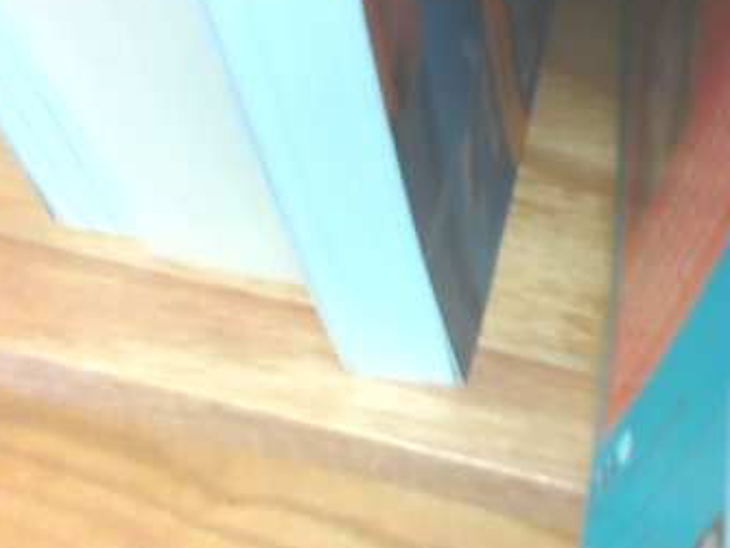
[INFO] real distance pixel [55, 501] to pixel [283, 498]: 93 mm.
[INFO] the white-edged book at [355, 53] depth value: 145 mm.
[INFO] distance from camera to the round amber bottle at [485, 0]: Not found.
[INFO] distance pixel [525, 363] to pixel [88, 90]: 79 mm.
